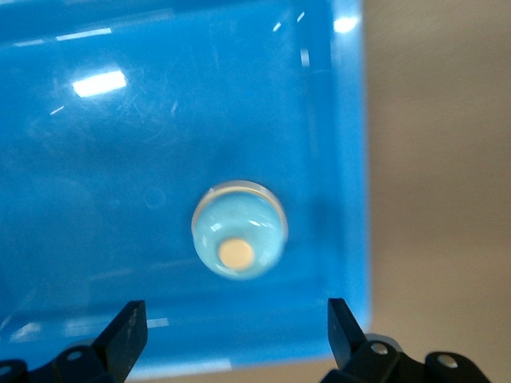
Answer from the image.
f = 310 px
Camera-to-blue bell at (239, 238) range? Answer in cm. 18.0
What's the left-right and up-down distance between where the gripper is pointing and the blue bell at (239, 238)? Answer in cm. right by 0.1 / up by 3.1
